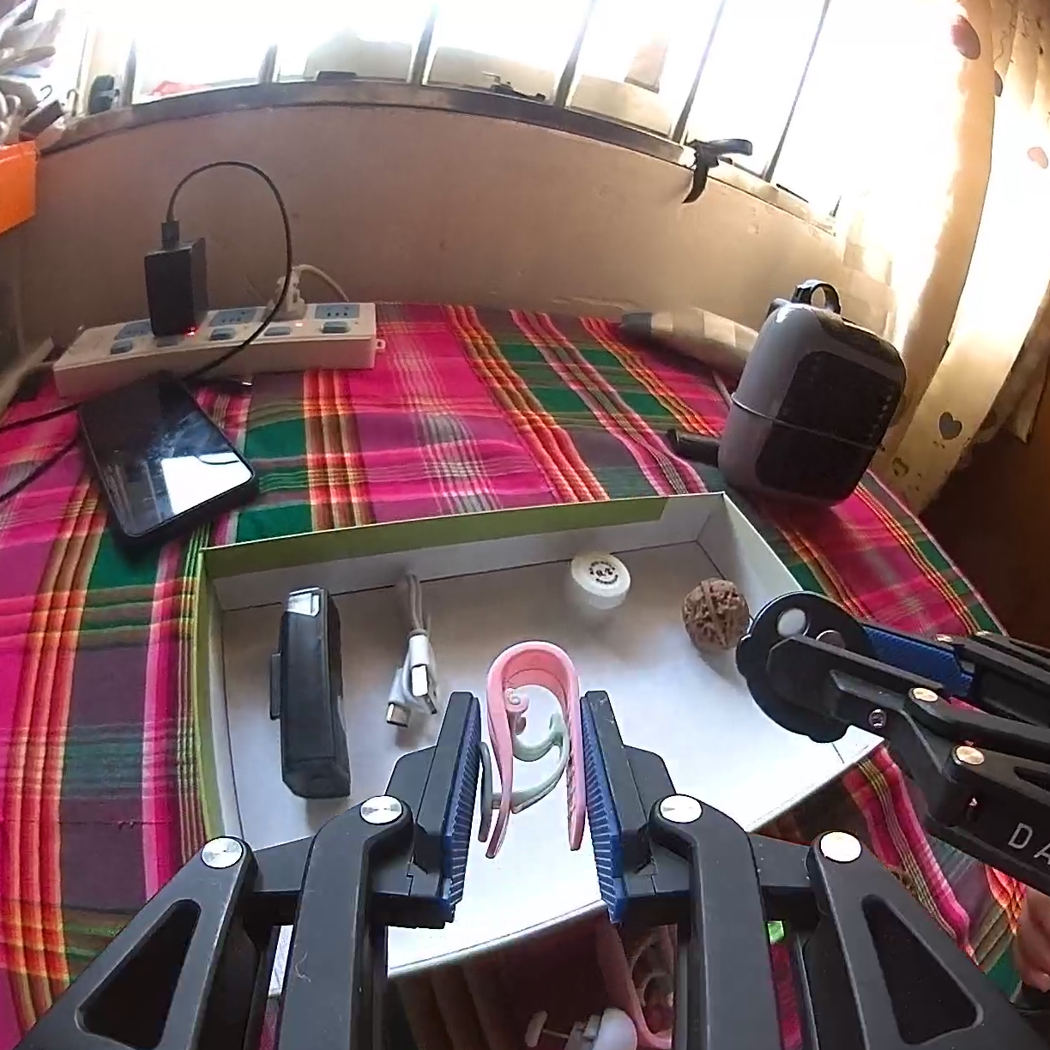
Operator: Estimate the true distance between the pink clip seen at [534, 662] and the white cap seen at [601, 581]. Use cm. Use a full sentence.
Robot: The segment joining the pink clip seen at [534, 662] and the white cap seen at [601, 581] has a length of 10 centimetres.
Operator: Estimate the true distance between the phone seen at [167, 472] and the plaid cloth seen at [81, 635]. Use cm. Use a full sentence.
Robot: The segment joining the phone seen at [167, 472] and the plaid cloth seen at [81, 635] has a length of 10 centimetres.
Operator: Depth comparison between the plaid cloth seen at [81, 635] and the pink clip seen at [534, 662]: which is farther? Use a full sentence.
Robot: Checking the plaid cloth seen at [81, 635] against the pink clip seen at [534, 662], the farther from the camera turns out to be the plaid cloth.
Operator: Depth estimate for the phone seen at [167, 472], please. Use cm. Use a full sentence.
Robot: The distance between the lens and the phone seen at [167, 472] is 22 centimetres.
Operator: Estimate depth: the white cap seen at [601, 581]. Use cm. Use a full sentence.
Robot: The z-distance from the camera to the white cap seen at [601, 581] is 22 centimetres.
